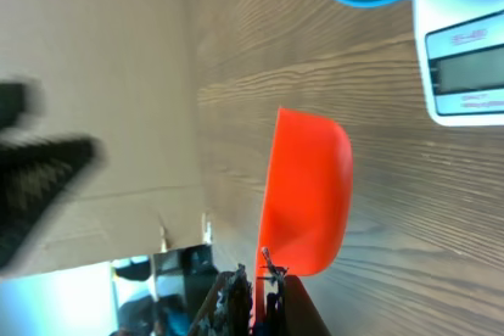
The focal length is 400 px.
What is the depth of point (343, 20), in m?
0.37
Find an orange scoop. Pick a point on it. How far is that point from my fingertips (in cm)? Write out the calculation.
Where the fingertips would meet: at (270, 295), depth ≈ 9.5 cm
Orange scoop: at (306, 207), depth ≈ 12.0 cm
Forward = object depth − fingertip depth = 12.0 − 9.5 = 2.5 cm
Right of the fingertips ≈ 1.1 cm
Down from the fingertips ≈ -1.8 cm
Straight-line distance = √(forward² + right² + down²) = √(2.5² + 1.1² + (-1.8)²) = 3.3 cm
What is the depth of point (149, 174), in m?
0.88
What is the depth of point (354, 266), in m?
0.40
